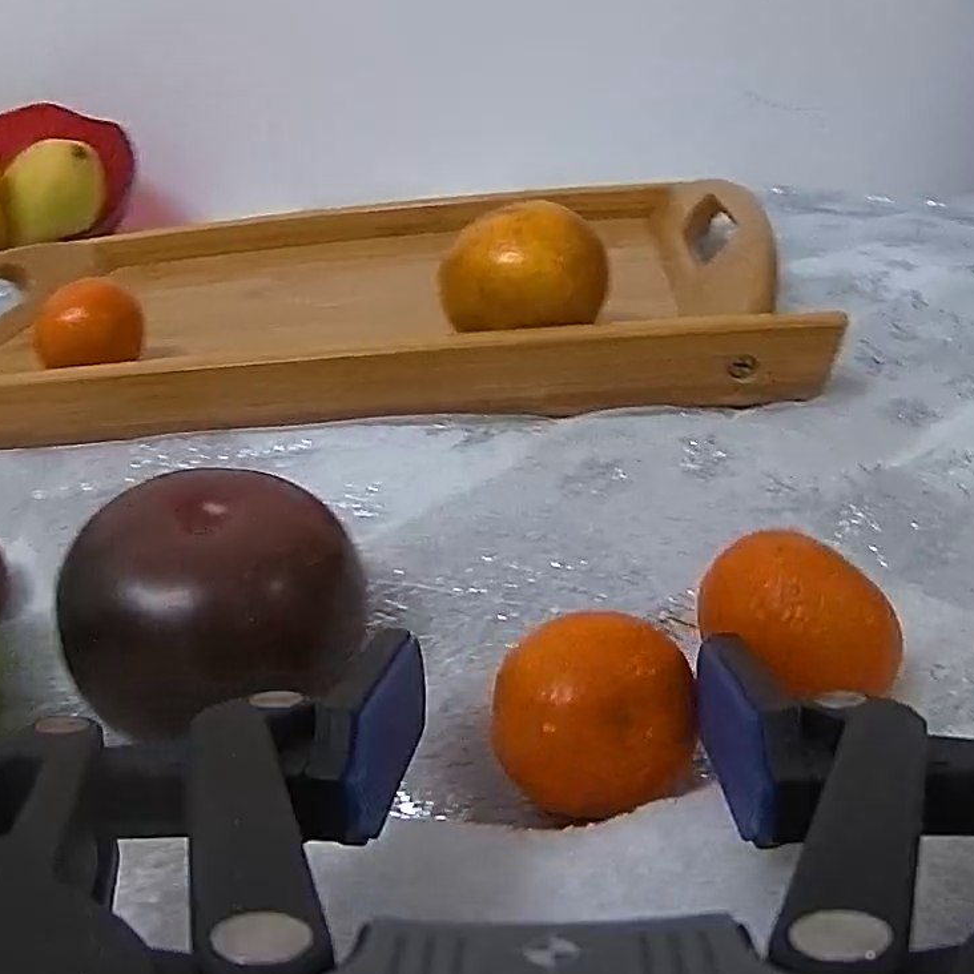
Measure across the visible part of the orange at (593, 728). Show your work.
True size ≈ 3.4 cm
Endpoints: (593, 612), (593, 818)
Apparent size = 818 - 612 = 206 px
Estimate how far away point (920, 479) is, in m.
0.248
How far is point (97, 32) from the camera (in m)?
0.724
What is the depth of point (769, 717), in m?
0.103
